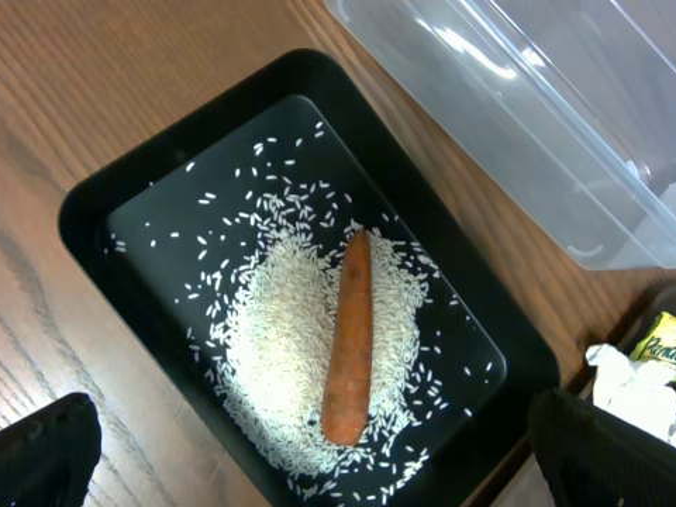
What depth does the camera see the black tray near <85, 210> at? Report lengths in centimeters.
24.5cm

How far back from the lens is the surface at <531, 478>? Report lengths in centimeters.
32.2cm

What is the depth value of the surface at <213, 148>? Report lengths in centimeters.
28.6cm

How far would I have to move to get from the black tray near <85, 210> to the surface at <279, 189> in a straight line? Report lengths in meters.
0.115m

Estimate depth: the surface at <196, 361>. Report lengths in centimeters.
26.8cm

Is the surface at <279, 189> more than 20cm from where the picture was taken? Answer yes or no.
yes

